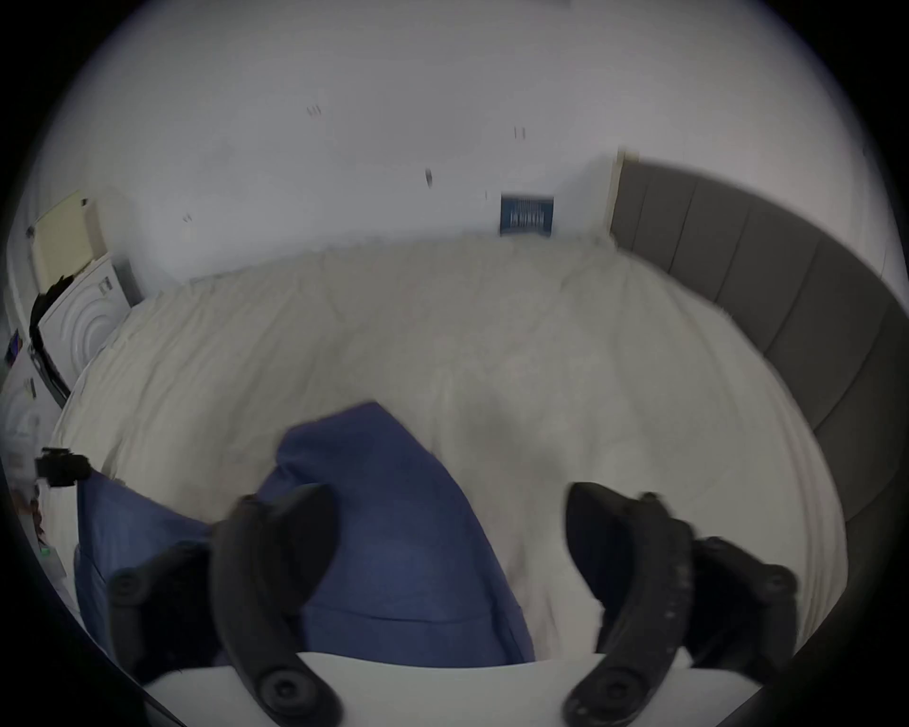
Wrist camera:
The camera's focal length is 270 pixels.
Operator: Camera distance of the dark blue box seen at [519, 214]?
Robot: 76.4 centimeters
